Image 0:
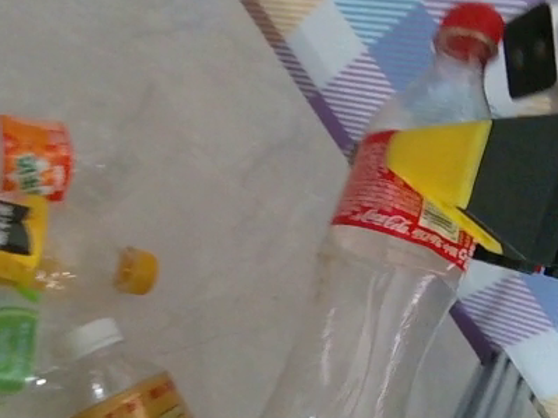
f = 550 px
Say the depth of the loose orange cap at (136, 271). The loose orange cap at (136, 271) sits about 35.4 centimeters away.
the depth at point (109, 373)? I'd estimate 32.1 centimeters.
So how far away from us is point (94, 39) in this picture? Roughly 50.4 centimeters from the viewpoint.
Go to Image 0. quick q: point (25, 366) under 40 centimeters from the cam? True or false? true
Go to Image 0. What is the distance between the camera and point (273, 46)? It's 80.1 centimeters away.
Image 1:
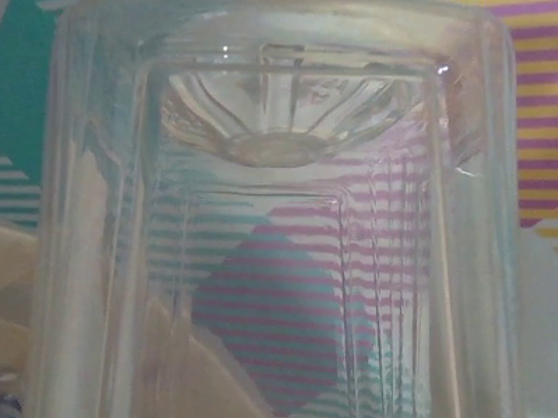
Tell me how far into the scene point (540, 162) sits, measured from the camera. Estimated at 23.7 centimeters.
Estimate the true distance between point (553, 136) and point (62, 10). I'd say 23.8 centimeters.
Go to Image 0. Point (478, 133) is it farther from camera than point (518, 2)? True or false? false
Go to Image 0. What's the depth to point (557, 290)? The camera is 68.9 centimeters from point (557, 290).
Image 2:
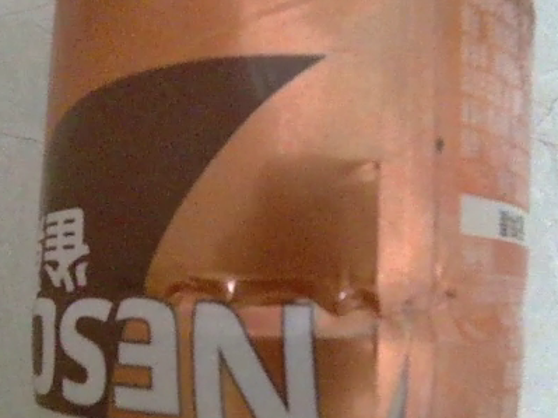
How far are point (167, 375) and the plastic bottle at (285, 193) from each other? Roughly 2.1 centimeters in a straight line.
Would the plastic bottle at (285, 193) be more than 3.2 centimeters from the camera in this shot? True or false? true
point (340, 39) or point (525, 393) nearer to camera The nearer one is point (340, 39).
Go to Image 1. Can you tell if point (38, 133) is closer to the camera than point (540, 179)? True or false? false
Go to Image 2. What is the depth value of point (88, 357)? I'd estimate 5.6 centimeters.
